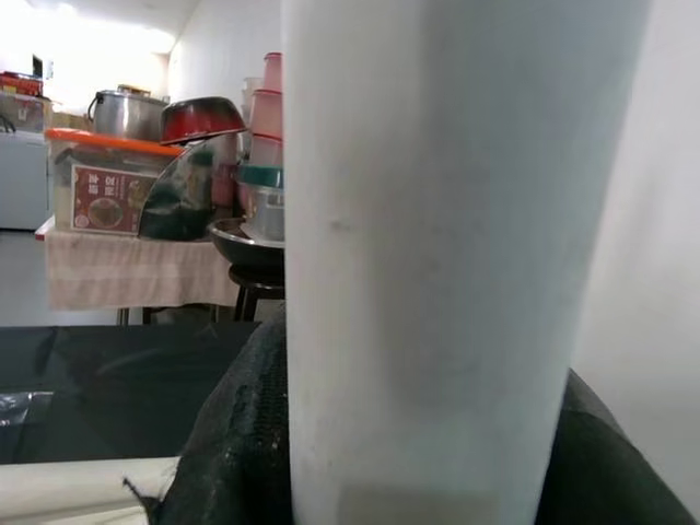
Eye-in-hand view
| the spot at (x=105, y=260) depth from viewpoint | 1.201 m. |
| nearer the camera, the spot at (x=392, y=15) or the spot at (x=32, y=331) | The spot at (x=392, y=15). |
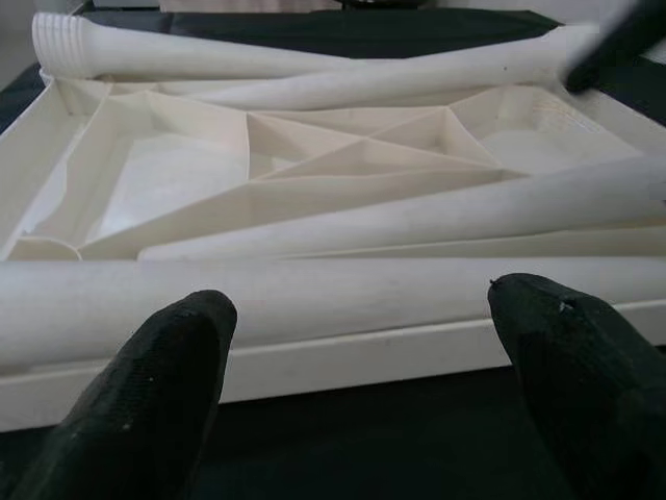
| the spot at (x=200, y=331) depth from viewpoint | 0.079 m. |
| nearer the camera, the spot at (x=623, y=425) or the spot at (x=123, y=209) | The spot at (x=623, y=425). |
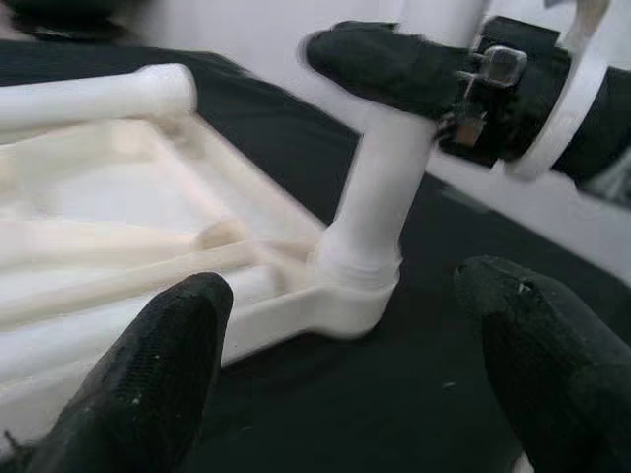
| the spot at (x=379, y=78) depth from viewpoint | 0.170 m. |
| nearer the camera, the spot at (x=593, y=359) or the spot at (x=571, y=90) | The spot at (x=593, y=359). |
